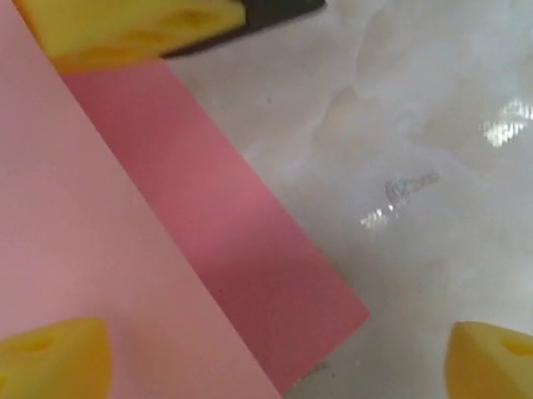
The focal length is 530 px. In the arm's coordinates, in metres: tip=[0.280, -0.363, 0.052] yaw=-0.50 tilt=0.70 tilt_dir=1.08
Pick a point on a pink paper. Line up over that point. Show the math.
Pink paper: at (281, 294)
Going straight down, the gripper lands at: (280, 328)
Offset right in the picture: about 0.000 m
Offset up in the picture: about 0.008 m
Picture right, in the arm's axes = (cos(yaw), sin(yaw)) = (cos(-0.50), sin(-0.50)) = (0.878, -0.479)
Picture up, in the arm's axes = (-sin(yaw), cos(yaw)) = (0.479, 0.878)
Move = offset right * picture right + offset up * picture up = 0.000 * (0.878, -0.479) + 0.008 * (0.479, 0.878) = (0.004, 0.007) m
New position = tip + move = (0.280, -0.363) + (0.004, 0.007) = (0.284, -0.356) m
Distance to move = sqrt(0.004^2 + 0.007^2) = 0.008 m
Lined up before the move (within 0.02 m)? 0.008 < 0.02, so yes
